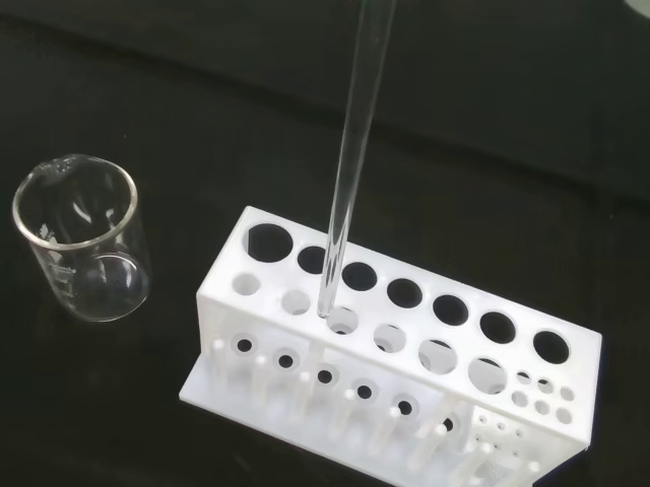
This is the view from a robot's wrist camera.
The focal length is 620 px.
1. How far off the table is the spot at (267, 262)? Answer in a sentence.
Its height is 73 mm.
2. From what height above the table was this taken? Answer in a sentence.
The camera is at 397 mm.
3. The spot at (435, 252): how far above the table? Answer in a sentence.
Its height is 0 mm.
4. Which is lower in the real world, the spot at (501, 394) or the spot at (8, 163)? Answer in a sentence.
It's the spot at (8, 163).
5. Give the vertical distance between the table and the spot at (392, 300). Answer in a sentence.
It's 77 mm up.
